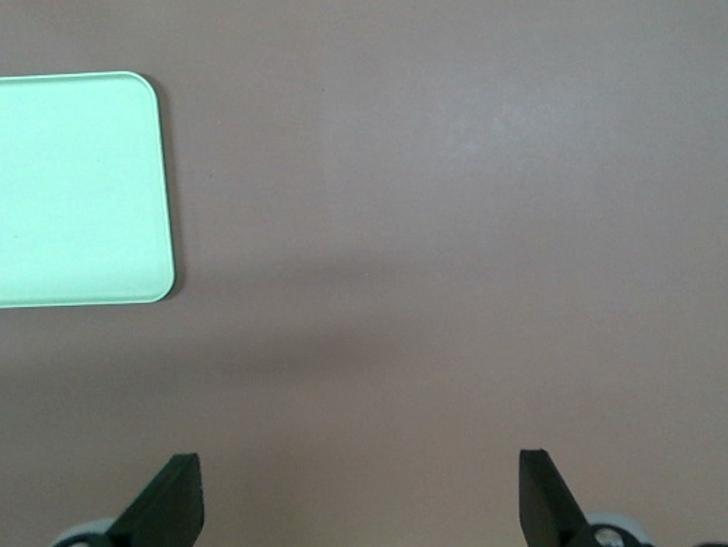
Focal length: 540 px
distance from the surface at (243, 120) to the surface at (488, 410) is roughly 0.45 m
A string stretched from the surface at (300, 546) to the surface at (384, 444) would measure 0.18 m.
The estimated distance from the surface at (349, 498) to the surface at (434, 41) is 0.56 m.
